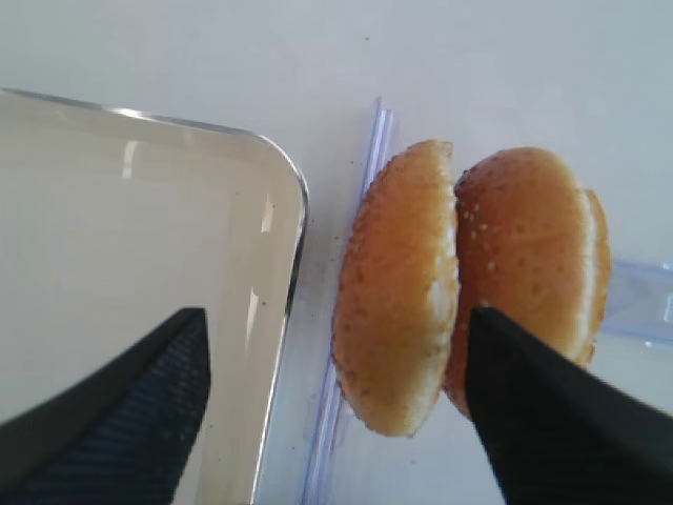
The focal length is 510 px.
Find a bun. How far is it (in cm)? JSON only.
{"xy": [398, 284], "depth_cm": 13.2}
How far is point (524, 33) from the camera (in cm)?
22.3
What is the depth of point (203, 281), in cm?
22.8
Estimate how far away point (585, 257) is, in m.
0.136
